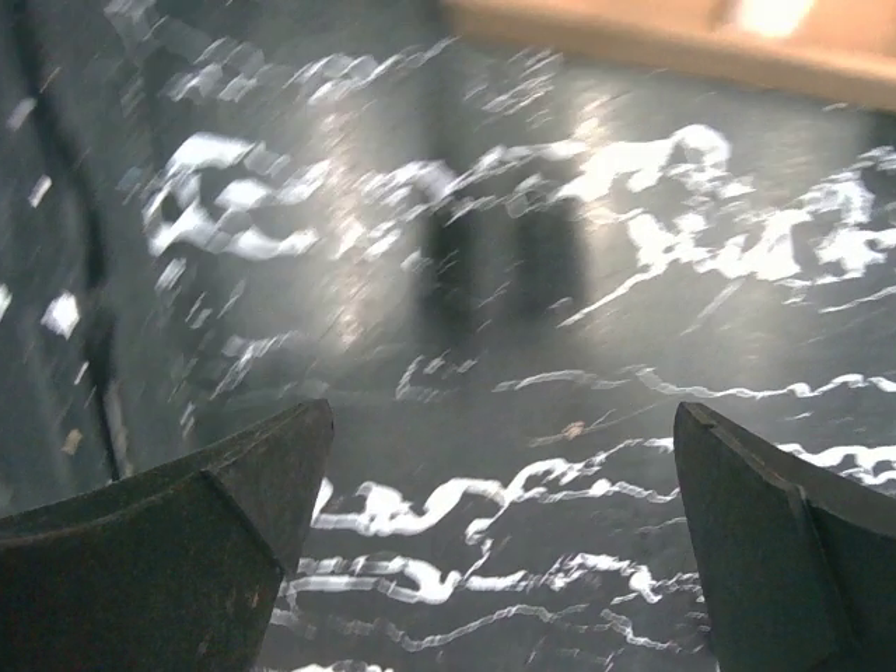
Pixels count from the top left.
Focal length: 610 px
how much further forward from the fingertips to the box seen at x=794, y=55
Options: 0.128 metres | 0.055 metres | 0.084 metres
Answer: 0.084 metres
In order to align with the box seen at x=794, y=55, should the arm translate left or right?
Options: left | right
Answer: right
